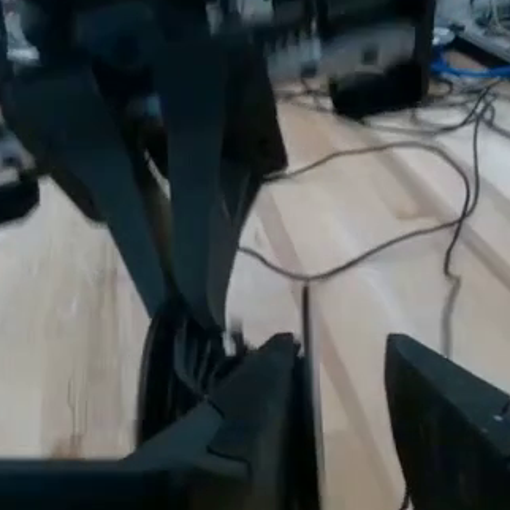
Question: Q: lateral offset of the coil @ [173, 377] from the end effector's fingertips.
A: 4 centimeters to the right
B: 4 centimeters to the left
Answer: B

